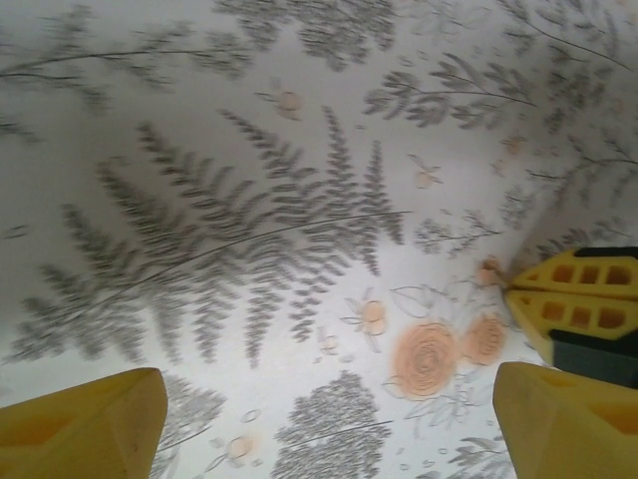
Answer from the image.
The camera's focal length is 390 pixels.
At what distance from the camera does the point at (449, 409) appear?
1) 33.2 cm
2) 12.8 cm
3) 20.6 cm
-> 3)
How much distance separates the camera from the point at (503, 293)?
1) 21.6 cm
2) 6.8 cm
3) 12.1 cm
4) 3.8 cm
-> 1)
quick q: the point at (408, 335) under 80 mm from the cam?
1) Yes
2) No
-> 2)
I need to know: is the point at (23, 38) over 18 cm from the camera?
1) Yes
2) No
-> 2)
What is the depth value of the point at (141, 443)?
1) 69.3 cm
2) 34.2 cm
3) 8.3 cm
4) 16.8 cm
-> 3)
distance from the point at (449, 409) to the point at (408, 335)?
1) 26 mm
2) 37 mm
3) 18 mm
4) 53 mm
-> 4)
